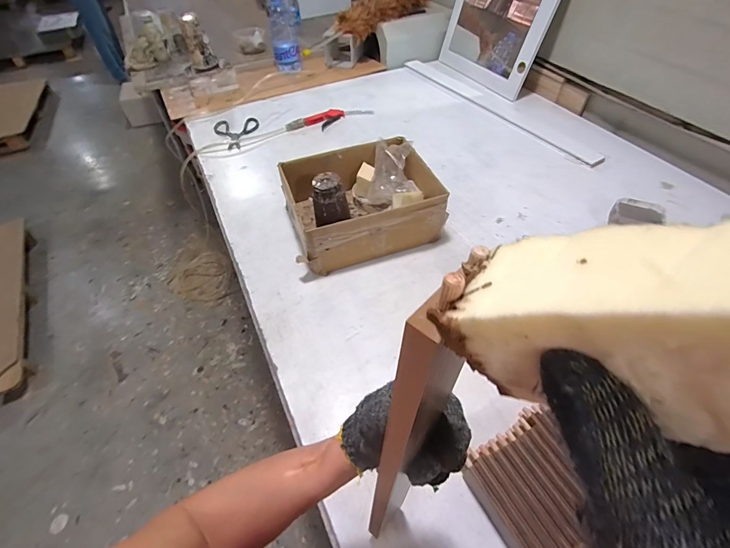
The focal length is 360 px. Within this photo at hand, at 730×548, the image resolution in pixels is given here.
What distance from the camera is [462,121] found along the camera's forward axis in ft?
3.856

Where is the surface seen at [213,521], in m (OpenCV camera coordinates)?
(-0.135, 0.220, 0.322)

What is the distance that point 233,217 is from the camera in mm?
927

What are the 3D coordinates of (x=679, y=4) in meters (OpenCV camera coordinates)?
(0.828, -0.711, 0.955)

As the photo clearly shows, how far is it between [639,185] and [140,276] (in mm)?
2175

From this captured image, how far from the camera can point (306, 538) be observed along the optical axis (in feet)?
3.974

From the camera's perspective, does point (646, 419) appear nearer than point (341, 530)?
Yes

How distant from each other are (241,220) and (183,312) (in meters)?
1.108

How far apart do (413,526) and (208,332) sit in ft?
4.822

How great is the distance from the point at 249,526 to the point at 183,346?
1.544 metres

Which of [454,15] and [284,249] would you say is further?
[454,15]

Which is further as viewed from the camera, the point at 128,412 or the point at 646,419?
the point at 128,412

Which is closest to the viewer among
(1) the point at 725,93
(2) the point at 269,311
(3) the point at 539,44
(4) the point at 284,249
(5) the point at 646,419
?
(5) the point at 646,419

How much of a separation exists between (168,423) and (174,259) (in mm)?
942

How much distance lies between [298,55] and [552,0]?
92.4 cm

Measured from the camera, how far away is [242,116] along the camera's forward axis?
4.061 ft

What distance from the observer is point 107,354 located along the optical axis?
165.5 cm

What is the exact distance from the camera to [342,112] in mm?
1234

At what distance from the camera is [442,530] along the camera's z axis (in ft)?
1.616

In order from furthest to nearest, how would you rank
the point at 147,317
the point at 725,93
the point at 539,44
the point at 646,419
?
the point at 147,317, the point at 539,44, the point at 725,93, the point at 646,419

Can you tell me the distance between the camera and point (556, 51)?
121.1 centimetres

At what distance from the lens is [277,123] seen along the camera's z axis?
122.1cm

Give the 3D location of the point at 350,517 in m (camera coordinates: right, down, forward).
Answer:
(-0.020, 0.335, 0.498)
